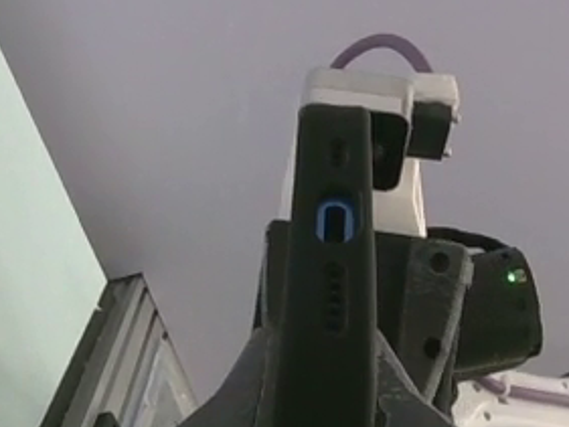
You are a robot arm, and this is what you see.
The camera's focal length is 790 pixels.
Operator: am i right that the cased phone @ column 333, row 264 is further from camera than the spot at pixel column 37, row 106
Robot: nope
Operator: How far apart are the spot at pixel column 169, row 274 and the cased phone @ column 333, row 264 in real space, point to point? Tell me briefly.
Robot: About 75.7 centimeters, straight-line.
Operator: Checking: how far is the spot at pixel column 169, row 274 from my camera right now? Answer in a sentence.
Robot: It's about 85.4 centimeters away.
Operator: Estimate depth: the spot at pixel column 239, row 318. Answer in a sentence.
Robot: The depth is 87.6 centimeters.
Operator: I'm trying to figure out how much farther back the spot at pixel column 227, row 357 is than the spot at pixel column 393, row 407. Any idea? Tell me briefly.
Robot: Roughly 79.7 centimeters.
